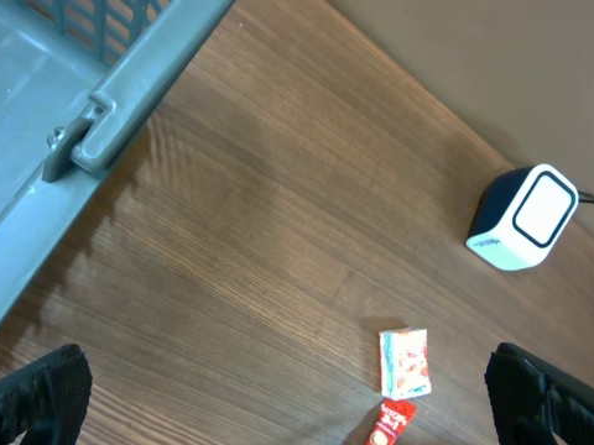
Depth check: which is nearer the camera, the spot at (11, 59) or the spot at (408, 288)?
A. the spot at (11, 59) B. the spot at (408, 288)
A.

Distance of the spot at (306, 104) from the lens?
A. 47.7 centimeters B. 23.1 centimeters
A.

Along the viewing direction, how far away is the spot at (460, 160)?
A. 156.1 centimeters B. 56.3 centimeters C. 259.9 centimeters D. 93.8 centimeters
B.

